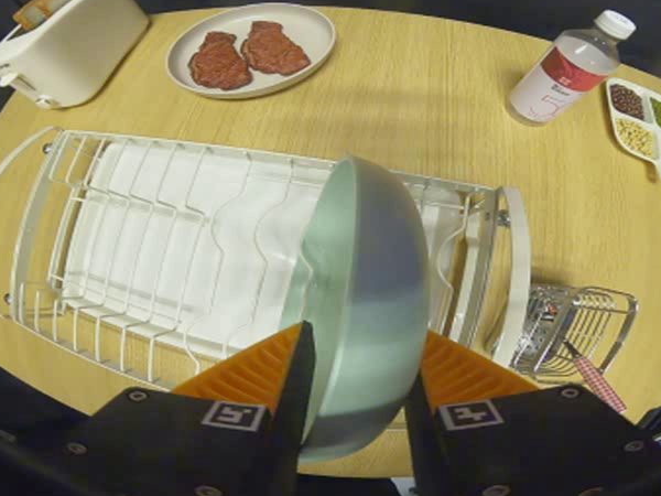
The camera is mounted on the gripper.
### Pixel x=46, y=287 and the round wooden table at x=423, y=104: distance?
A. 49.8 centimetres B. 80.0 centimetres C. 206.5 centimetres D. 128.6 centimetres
A

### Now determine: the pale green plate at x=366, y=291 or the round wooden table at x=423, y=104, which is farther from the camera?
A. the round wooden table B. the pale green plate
A

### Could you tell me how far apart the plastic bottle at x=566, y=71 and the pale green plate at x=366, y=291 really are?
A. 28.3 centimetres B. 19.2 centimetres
A

